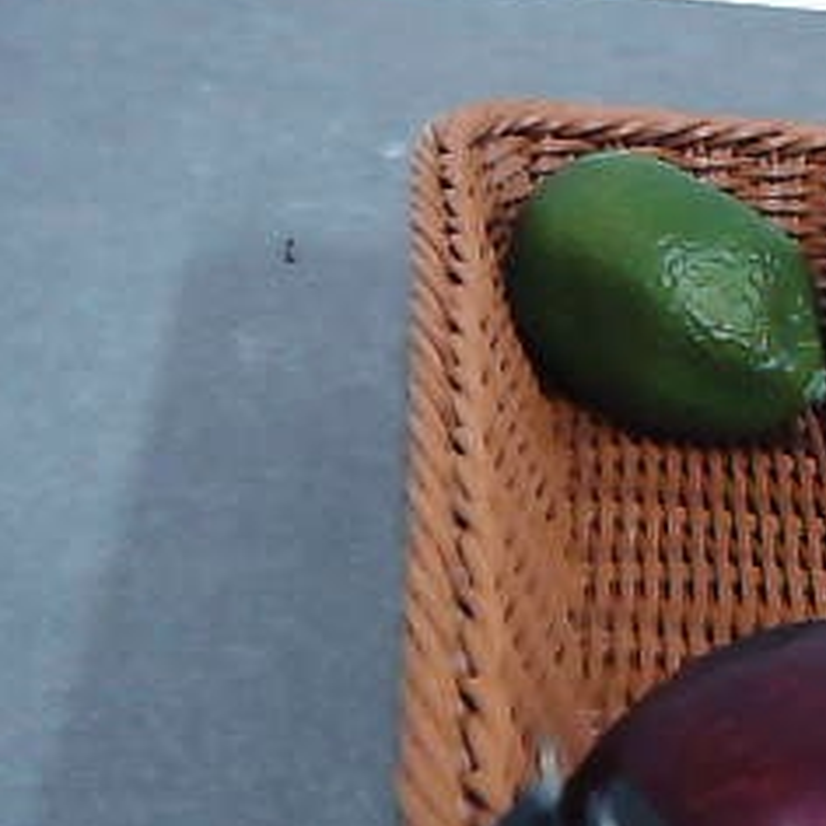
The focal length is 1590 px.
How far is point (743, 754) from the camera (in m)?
0.20
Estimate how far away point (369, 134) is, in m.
0.54
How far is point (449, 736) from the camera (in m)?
0.21
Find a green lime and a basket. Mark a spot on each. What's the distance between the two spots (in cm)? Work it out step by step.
Green lime: at (666, 306), depth ≈ 34.8 cm
Basket: at (582, 551), depth ≈ 33.6 cm
Difference in the image plane ≈ 5.6 cm
Depth difference = 34.8 - 33.6 = 1.2 cm
Total distance = sqrt(difference in the image plane^2 + depth difference^2) = sqrt(5.6^2 + 1.2^2) = 5.7 cm
